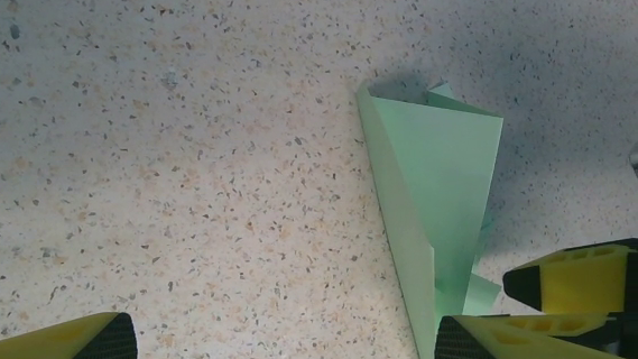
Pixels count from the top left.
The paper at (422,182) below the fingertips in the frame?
No.
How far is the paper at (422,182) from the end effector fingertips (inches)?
I estimate 6.4 in.
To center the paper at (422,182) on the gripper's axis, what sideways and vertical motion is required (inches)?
It's 2.9 in right and 1.4 in down in the gripper's frame.
